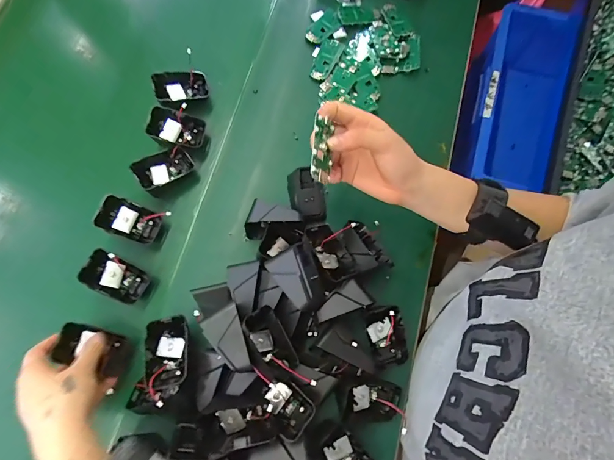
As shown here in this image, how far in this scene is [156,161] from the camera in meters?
0.443

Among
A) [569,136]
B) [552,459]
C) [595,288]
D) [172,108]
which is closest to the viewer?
[552,459]

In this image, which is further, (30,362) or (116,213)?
(116,213)

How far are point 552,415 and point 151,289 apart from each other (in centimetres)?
40.6

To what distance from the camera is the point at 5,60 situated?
74.2 cm

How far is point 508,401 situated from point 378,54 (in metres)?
0.447

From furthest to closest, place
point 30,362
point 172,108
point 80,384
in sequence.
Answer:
point 172,108, point 30,362, point 80,384

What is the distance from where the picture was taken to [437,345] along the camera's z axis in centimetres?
36.7

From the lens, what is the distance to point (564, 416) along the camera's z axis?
19.2 cm

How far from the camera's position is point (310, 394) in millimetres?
364

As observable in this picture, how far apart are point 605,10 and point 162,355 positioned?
89.5 cm

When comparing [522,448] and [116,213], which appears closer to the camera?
[522,448]

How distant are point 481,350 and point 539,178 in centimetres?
97.0

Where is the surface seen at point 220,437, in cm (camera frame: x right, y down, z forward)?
(-8.2, 19.6, 33.4)

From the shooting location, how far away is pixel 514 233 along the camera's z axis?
1.131 ft

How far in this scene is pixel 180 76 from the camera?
18.57 inches

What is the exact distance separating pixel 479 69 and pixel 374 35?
1.302 ft

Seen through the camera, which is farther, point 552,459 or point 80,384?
point 80,384

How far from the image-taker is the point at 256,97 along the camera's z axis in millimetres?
491

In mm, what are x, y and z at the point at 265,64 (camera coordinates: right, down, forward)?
(-57, -230, 490)

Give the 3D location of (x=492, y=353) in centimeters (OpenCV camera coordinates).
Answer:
(13.6, 9.0, 25.8)

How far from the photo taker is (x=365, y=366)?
0.365 metres

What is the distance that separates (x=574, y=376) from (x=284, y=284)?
0.243 m
